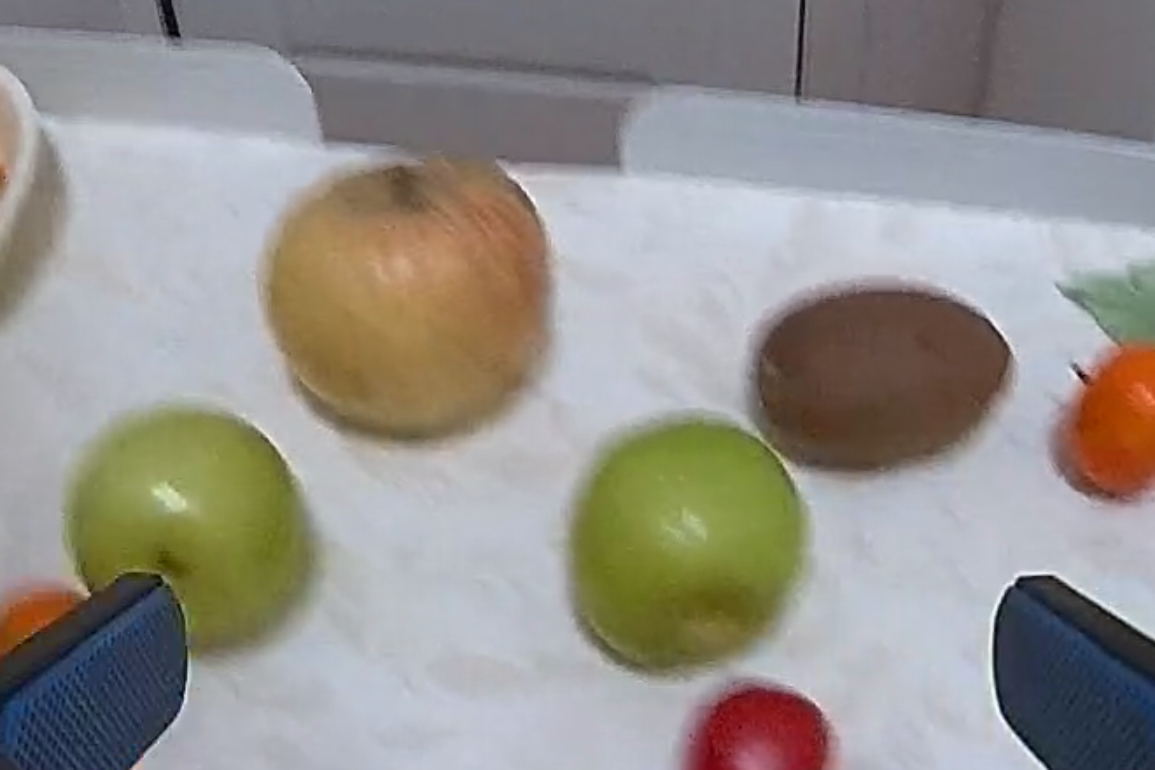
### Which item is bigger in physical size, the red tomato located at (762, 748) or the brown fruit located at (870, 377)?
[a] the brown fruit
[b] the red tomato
[a] the brown fruit

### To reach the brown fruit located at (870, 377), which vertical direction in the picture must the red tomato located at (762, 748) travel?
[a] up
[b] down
[a] up

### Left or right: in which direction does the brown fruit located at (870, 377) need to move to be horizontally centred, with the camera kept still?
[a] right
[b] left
[b] left

